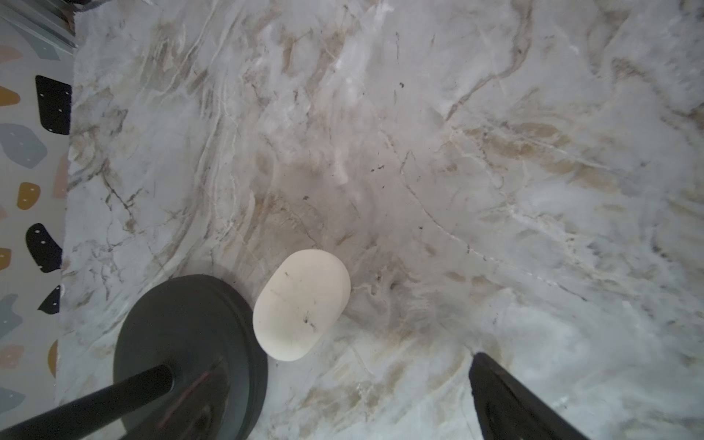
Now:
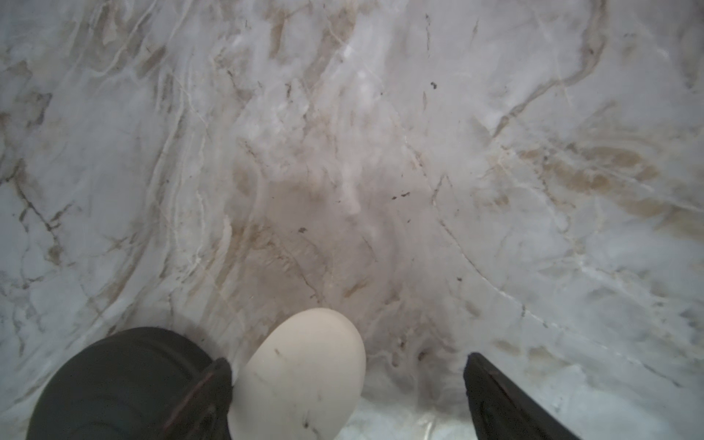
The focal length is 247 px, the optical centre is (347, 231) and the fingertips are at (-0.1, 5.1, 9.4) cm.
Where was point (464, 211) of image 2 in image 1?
[424, 177]
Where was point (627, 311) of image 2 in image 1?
[547, 245]
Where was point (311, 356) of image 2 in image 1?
[308, 275]
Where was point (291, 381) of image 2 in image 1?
[295, 292]
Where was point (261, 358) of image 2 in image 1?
[275, 279]
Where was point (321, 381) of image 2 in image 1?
[316, 291]
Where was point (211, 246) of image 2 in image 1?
[240, 213]
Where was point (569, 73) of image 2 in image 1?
[503, 69]
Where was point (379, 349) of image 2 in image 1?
[361, 282]
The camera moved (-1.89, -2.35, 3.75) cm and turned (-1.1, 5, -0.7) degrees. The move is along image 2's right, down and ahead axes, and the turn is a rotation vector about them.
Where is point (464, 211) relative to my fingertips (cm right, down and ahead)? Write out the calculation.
Same point in image 1: (424, 177)
Lens distortion: small
Without the rotation = (424, 177) rotated by (1.1, -5, 0.7) degrees = (402, 174)
Disparity in x = 402 − 464 = -62 px
Pixels from centre = 402 − 347 = 55 px
Depth = (focal length × move right − pixels from centre × move ahead) / disparity = (247 × (-1.89) − 55 × 3.75) / (-62) = (-466.83 − 206.25) / (-62) = -673.08 / (-62) = 10.9 cm
Right of the camera = (x − centre x) × depth / focal length = (464 − 347) × 10.9 / 247 = 5.2 cm
Down from the camera = (y − centre y) × depth / focal length = (211 − 231) × 10.9 / 247 = -0.9 cm
From the fingertips = (right, down, depth) − fingertips = (5.2, -0.9, 10.9) − (-0.1, 5.1, 9.4) = (5.3, -6.0, 1.5) cm
Between the fingers? no
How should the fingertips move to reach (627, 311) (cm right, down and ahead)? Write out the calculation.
Same point in image 1: (547, 245)
Lens distortion: small
Without the rotation = (547, 245) rotated by (1.1, -5, 0.7) degrees = (513, 242)
Disparity in x = 513 − 627 = -114 px
Pixels from centre = 513 − 347 = 166 px
Depth = (focal length × move right − pixels from centre × move ahead) / disparity = (247 × (-1.89) − 166 × 3.75) / (-114) = (-466.83 − 622.5) / (-114) = -1089.33 / (-114) = 9.6 cm
Right of the camera ≈ 10.9 cm
Down from the camera ≈ 2.8 cm
From the fingertips = (right, down, depth) − fingertips = (10.9, 2.8, 9.6) − (-0.1, 5.1, 9.4) = (11.0, -2.3, 0.2) cm
Between the fingers? no
